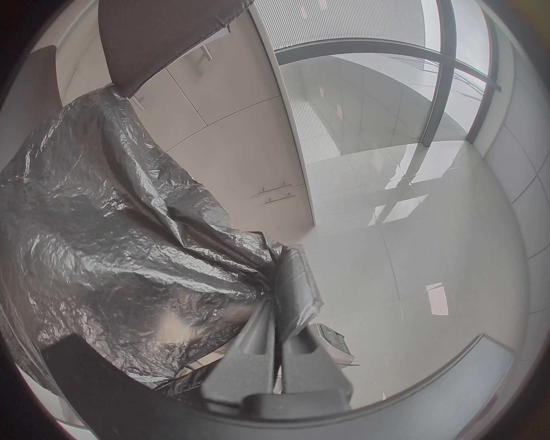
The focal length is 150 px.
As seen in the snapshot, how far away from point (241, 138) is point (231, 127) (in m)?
0.050

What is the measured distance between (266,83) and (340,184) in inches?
35.94

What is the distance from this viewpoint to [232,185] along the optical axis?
0.600 meters

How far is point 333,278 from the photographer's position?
2.596 ft

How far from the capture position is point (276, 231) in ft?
3.418

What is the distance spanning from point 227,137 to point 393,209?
1.034 m

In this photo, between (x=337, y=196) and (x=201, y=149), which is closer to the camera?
(x=201, y=149)

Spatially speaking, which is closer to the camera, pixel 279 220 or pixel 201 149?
pixel 201 149

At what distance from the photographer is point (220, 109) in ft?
1.069

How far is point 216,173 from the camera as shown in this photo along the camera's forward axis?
534mm

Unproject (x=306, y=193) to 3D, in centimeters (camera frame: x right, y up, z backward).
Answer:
(15.1, 12.6, -69.0)

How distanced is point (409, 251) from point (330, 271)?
0.508m

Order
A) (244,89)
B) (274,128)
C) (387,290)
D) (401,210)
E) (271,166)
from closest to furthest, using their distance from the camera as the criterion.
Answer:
(244,89), (274,128), (271,166), (387,290), (401,210)

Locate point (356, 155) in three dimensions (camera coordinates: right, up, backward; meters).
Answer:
(0.691, 0.555, -1.104)

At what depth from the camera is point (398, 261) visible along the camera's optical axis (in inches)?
27.20

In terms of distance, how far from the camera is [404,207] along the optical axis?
0.796 meters

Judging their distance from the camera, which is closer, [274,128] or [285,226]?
[274,128]

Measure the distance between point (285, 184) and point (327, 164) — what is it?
732mm

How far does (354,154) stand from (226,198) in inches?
43.12

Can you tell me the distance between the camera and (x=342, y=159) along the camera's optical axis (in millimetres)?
1124

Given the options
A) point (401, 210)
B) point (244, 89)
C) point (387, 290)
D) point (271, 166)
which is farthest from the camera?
point (401, 210)

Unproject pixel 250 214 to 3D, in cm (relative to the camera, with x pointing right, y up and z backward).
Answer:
(-13.5, 3.3, -81.8)

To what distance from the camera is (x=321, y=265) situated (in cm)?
84.6
